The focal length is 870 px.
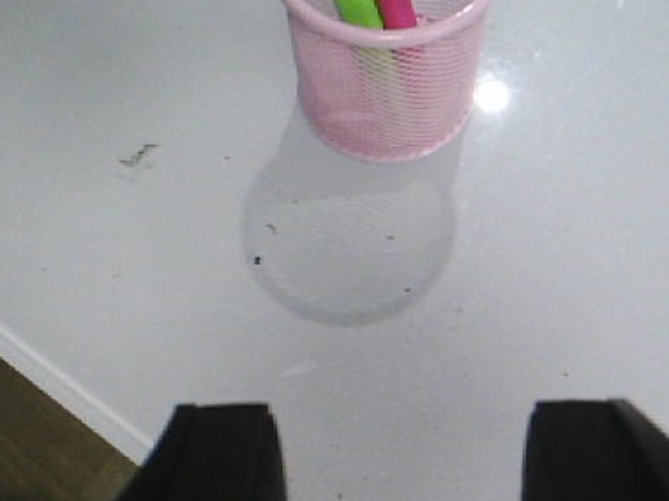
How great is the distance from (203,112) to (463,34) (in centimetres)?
14.3

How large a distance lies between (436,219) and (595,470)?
28.4 cm

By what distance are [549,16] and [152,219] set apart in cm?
21.1

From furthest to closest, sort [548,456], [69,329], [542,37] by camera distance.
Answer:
[542,37]
[69,329]
[548,456]

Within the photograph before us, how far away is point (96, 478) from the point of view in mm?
1110

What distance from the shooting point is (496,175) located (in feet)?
1.260

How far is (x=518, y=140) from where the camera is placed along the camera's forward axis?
39.0cm

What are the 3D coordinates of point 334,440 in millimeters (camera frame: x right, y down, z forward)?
(0, 75, 345)

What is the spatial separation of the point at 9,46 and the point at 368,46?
20.6 centimetres

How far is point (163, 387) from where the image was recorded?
1.169 ft

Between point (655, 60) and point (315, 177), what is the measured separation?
0.170 m

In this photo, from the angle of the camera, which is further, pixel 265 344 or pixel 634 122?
pixel 634 122

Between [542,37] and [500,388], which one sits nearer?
[500,388]

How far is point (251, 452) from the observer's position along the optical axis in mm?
101

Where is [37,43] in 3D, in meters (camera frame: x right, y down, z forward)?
(-0.140, -0.099, 0.422)

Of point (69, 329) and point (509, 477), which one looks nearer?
point (509, 477)

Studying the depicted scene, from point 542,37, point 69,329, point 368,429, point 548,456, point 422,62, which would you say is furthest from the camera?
point 542,37

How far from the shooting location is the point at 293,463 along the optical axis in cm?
34.2

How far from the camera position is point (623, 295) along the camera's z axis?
14.20 inches

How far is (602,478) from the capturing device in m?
0.095

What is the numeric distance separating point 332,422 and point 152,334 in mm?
84

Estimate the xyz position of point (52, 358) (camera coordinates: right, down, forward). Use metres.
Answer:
(-0.115, 0.044, 0.364)

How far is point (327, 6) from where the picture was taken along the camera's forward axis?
365 millimetres
